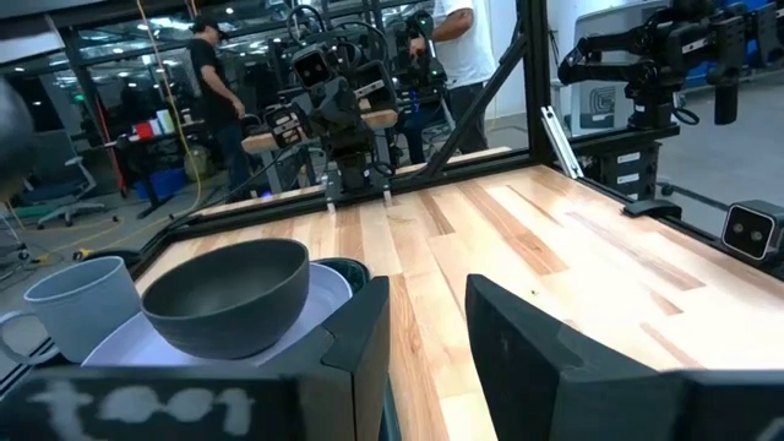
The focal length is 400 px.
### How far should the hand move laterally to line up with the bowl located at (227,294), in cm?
Left by 18.9 centimeters.

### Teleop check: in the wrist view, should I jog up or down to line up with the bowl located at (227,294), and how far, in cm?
Down by 15.8 centimeters.

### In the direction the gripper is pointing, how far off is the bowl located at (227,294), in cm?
About 27.2 centimeters.

